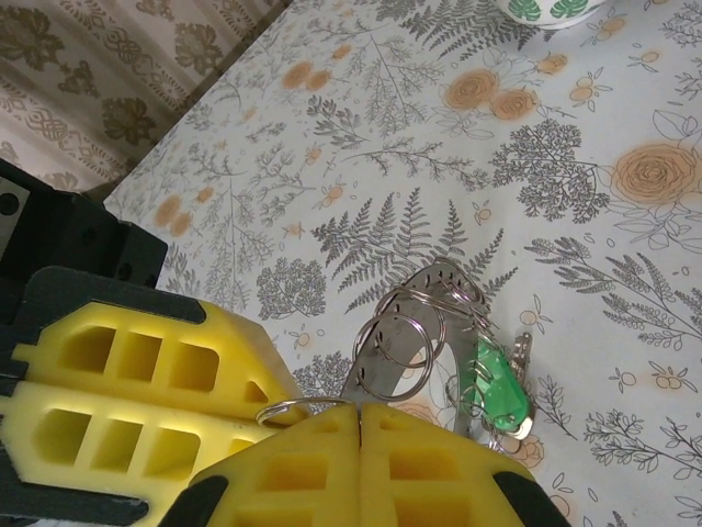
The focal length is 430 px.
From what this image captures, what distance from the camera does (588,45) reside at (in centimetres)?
29.0

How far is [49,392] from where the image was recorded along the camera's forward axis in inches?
3.60

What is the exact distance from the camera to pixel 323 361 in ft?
0.904

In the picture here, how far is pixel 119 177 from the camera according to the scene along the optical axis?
623 mm

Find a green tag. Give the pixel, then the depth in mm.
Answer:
(496, 391), 198 mm

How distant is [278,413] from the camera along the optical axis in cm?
10.1

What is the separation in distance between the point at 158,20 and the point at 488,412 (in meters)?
0.615

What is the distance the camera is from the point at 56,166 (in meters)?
0.570

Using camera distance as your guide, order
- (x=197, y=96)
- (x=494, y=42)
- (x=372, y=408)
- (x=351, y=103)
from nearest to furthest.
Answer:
(x=372, y=408)
(x=494, y=42)
(x=351, y=103)
(x=197, y=96)

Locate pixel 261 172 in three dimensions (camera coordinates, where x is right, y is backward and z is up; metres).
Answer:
(-0.088, -0.408, 0.086)

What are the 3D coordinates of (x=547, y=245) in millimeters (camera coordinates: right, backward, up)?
(108, -239, 10)

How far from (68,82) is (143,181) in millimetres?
160

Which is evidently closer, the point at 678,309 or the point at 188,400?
the point at 188,400

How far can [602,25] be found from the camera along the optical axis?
0.292 m

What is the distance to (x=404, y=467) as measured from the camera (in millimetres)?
71

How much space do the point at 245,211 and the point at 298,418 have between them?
313mm

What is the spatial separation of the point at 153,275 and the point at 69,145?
1.760ft

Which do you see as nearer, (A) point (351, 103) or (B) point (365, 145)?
(B) point (365, 145)
